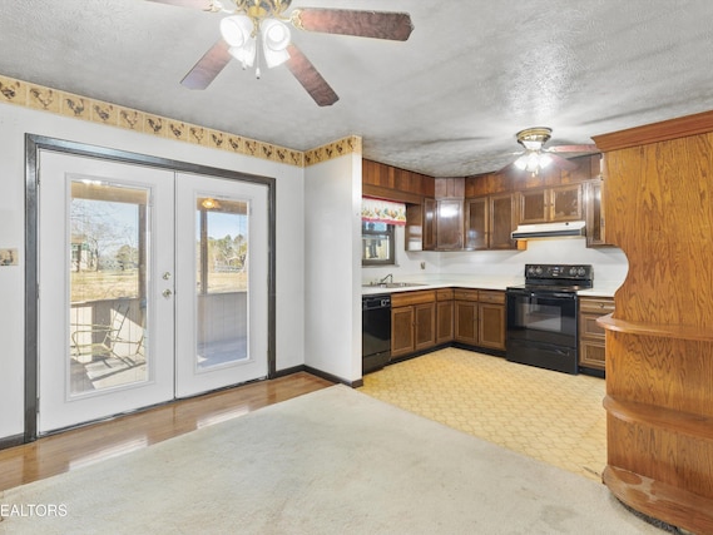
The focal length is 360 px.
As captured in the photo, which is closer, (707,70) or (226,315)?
(707,70)

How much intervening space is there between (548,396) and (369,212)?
9.55 ft

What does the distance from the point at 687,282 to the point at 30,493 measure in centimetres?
363

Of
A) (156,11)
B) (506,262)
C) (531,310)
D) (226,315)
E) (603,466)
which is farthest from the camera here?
(506,262)

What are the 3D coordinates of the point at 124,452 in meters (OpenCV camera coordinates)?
(-1.53, 1.22, 2.39)

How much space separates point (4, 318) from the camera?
2454 mm

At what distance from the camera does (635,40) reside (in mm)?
2000

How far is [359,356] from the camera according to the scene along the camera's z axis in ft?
12.2

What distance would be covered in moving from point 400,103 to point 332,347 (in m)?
2.44

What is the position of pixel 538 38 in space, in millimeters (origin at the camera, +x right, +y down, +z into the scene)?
(992, -1253, 1991)

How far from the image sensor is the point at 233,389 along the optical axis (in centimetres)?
360

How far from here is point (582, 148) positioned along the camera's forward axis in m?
3.20

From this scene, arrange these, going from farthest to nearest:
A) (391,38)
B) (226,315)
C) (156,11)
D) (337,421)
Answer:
(226,315), (337,421), (156,11), (391,38)

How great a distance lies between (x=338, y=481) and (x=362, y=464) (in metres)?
0.22

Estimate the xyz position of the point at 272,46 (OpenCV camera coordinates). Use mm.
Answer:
(-353, -927, 1525)

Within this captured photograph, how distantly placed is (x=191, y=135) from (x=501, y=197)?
3.85 metres

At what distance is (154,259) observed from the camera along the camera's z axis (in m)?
3.15

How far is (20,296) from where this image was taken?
251 centimetres

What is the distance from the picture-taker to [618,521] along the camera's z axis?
5.79 ft

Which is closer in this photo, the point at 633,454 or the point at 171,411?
the point at 633,454

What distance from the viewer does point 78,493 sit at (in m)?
1.97

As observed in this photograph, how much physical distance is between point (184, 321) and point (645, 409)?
3402 millimetres

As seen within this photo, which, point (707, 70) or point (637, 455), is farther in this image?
point (707, 70)
